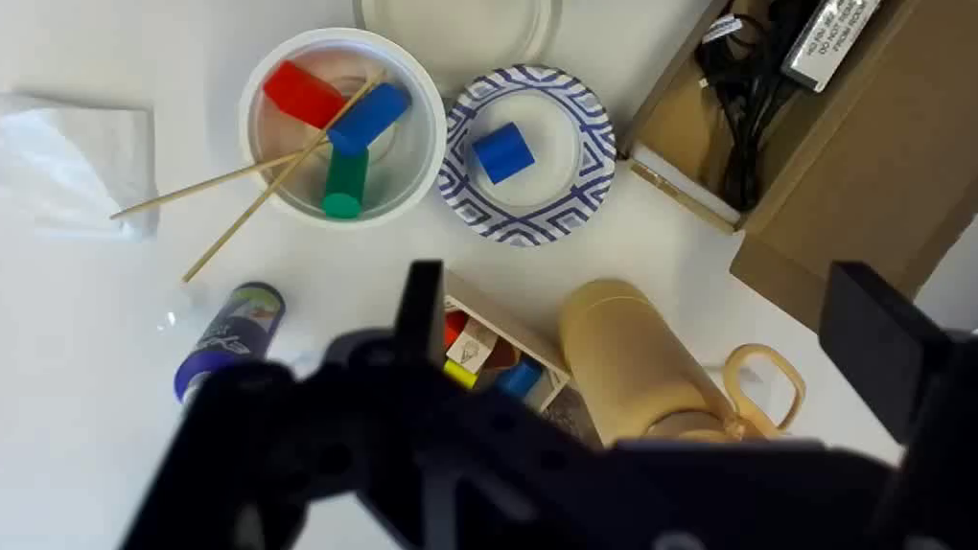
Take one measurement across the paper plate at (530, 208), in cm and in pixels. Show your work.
True size ≈ 15.0 cm
Edges: (515, 244), (542, 66)
Apparent size = √((542 − 515)² + (244 − 66)²) = 180 px
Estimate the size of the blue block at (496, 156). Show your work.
True size ≈ 4.1 cm
Edges: (481, 165), (523, 141)
Apparent size = √((523 − 481)² + (165 − 141)²) = 48 px
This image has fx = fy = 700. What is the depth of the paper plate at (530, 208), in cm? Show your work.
Depth = focal length × true size / apparent size = 700 × 15.0 / 180 = 58.3 cm
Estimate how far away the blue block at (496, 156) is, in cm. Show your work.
Depth = focal length × true size / apparent size = 700 × 4.1 / 48 = 59.8 cm
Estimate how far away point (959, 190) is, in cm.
52.0
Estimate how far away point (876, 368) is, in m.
0.137
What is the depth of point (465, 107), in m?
0.571
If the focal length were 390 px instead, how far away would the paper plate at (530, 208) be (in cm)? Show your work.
Depth = focal length × true size / apparent size = 390 × 15.0 / 180 = 32.5 cm
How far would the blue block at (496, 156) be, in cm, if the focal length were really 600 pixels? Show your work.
Depth = focal length × true size / apparent size = 600 × 4.1 / 48 = 51.2 cm
